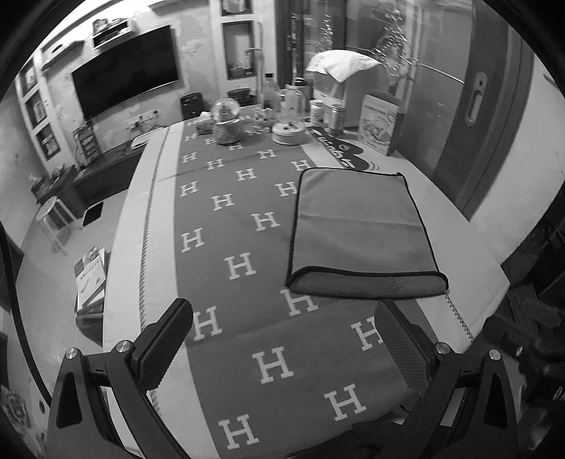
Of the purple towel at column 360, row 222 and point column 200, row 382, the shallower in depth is point column 200, row 382.
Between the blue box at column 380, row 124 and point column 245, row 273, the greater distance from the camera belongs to the blue box at column 380, row 124.
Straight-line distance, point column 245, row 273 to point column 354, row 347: 21 centimetres.
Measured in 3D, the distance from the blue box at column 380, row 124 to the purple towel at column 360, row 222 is 38 centimetres.
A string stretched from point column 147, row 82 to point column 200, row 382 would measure 236 centimetres.
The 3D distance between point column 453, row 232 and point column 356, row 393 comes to 43 centimetres.
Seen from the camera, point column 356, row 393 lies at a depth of 23 centimetres.
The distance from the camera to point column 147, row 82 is 137 centimetres.
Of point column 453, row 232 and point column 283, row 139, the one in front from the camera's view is point column 453, row 232.
